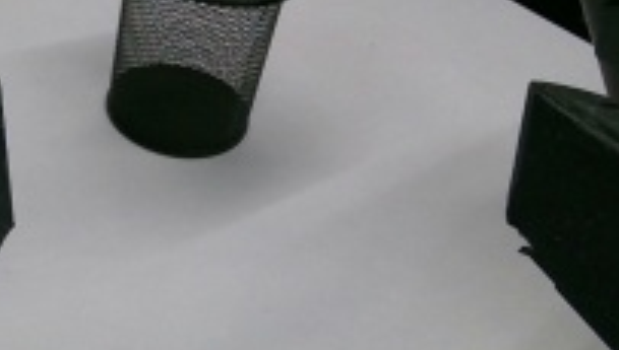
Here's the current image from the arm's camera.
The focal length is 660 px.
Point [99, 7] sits 17.5 inches from the camera.
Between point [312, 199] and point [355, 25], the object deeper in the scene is point [355, 25].
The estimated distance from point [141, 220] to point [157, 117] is 2.3 inches.
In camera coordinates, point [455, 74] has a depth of 20.3 inches.
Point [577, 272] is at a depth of 3.9 inches.
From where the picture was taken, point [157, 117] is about 13.2 inches away.
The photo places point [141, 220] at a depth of 12.1 inches.
